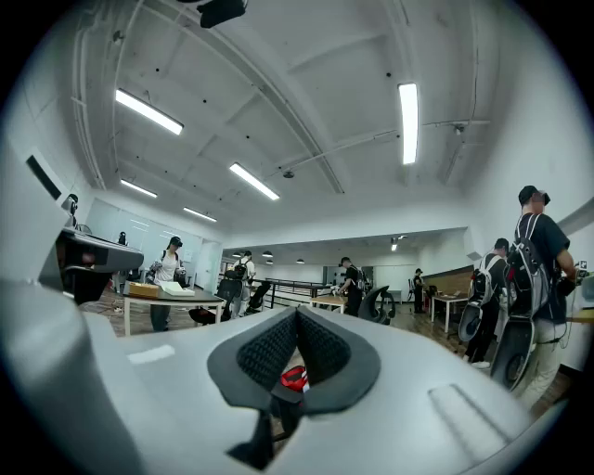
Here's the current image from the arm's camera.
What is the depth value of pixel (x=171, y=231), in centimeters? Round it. 419
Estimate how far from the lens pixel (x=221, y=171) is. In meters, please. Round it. 3.40
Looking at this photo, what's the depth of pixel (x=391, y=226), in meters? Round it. 2.69
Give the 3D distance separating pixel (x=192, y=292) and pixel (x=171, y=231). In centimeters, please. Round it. 430
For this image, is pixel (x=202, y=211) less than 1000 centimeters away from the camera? Yes
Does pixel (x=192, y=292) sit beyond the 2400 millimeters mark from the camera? No
